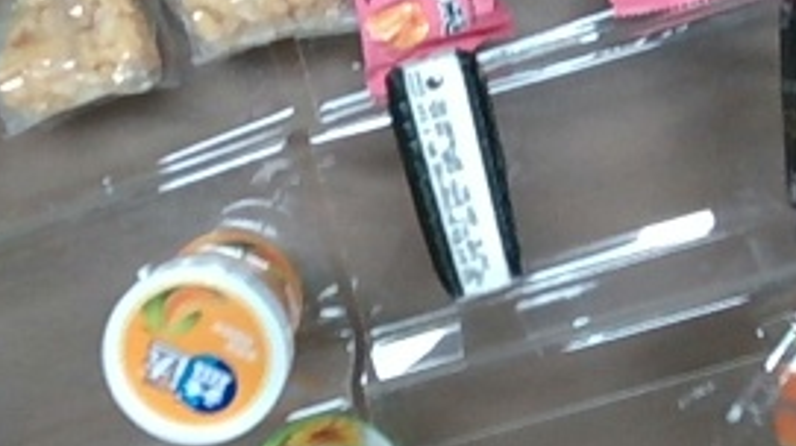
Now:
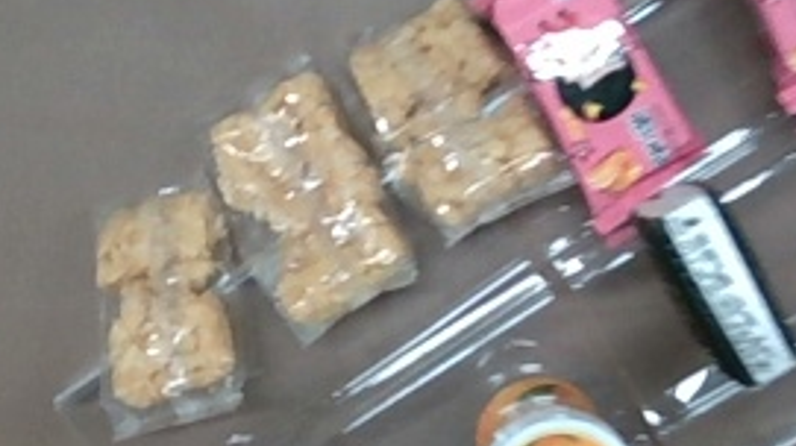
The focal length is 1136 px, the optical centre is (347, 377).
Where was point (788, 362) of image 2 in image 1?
[503, 279]
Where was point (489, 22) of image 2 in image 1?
out of view
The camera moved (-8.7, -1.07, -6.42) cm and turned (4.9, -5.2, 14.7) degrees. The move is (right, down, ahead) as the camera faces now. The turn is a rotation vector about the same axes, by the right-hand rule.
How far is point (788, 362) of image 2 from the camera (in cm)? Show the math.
Match in image 1: (503, 279)
Lens distortion: small
With the camera's turn undone = (503, 279) rotated by (-4.9, 5.2, -14.7) degrees = (589, 325)
Parallax in x = 589 - 788 = -199 px
Pixels from centre = 589 - 347 = 242 px
Depth = (focal length · move right - pixels from centre · move ahead) / parallax = (1136 · (-8.7) - 242 · (-6.42)) / (-199) = (-9883.2 - (-1553.64)) / (-199) = -8329.56 / (-199) = 41.9 cm
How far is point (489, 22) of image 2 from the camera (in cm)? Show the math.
Match in image 1: out of view, so can't triangulate
Depth ≈ 51.5 cm
